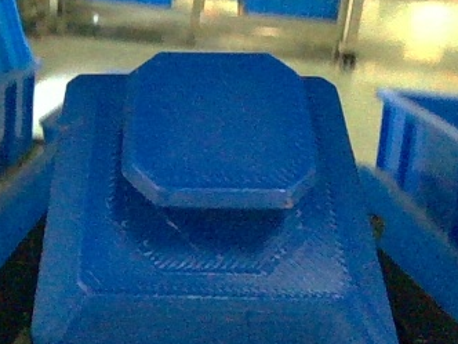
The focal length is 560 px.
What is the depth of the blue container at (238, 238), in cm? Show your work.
True size ~ 3.9 cm
Edge pixels: (46, 238), (371, 238)
Size in pixels = 371 - 46 = 325 px
Distance = focal length * true size / size in pixels = 560 * 3.9 / 325 = 6.7 cm
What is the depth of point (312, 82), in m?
0.08
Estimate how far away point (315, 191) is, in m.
0.07
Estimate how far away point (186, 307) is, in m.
0.06
